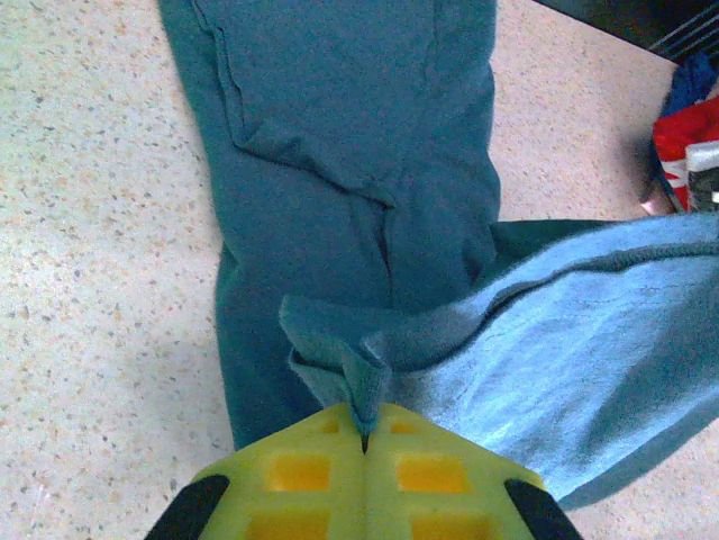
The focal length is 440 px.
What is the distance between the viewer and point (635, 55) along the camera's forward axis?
46.4 cm

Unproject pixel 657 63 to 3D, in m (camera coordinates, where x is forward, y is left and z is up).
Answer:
(0.478, -0.329, 0.227)

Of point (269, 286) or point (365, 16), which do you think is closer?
point (269, 286)

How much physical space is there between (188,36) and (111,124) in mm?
72

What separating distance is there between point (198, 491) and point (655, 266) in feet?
0.46

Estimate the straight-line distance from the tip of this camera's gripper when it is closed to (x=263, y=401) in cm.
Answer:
15.9

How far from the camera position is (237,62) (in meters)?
0.27

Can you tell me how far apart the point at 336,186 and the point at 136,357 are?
15.3cm

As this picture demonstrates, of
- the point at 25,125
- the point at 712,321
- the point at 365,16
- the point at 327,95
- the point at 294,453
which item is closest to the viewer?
the point at 294,453

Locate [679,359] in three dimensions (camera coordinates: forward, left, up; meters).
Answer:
(0.153, -0.113, -0.032)

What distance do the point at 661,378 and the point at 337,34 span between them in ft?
0.93

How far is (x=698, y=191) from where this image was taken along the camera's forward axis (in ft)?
1.15

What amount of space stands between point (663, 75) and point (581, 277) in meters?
0.49

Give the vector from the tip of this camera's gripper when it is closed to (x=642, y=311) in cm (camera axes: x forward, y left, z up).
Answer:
(5.3, -9.4, 2.0)

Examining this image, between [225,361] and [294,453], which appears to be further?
[225,361]

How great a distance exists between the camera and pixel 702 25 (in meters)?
0.44

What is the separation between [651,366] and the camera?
156mm

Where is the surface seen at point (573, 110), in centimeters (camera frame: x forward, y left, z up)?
(40.6, -20.0, 14.8)

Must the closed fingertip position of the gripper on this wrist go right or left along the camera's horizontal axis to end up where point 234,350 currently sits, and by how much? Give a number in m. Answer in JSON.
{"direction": "left", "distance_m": 0.070}

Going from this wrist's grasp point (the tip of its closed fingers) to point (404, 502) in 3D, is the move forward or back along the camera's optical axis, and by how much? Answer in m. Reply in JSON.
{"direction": "back", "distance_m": 0.035}

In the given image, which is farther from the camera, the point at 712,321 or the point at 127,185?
the point at 127,185

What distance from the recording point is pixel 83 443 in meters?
0.21

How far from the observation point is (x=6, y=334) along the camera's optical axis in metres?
0.21

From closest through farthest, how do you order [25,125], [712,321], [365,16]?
[712,321] < [25,125] < [365,16]

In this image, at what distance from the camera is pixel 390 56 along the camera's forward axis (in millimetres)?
321

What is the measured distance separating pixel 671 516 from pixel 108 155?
0.49 metres

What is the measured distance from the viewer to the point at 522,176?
36.4cm
